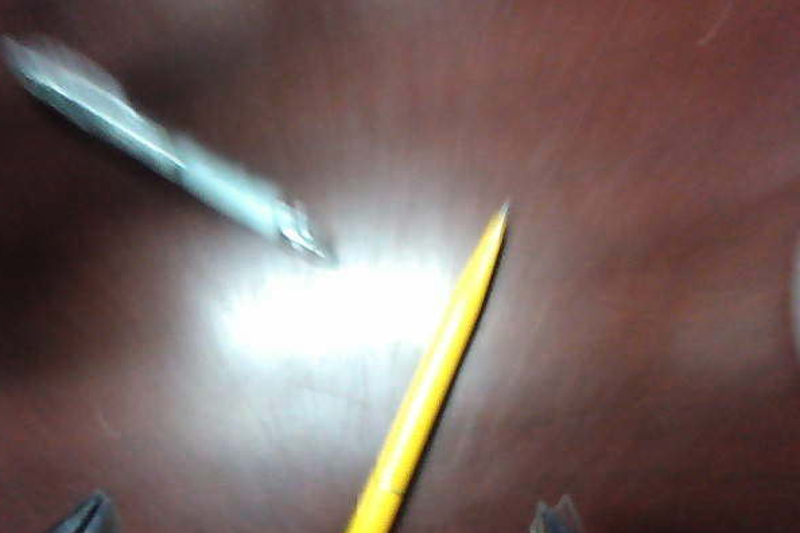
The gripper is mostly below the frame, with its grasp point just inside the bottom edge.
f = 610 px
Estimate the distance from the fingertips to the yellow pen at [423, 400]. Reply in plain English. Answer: Right now, the yellow pen at [423, 400] is 7.1 cm from the gripper tips.
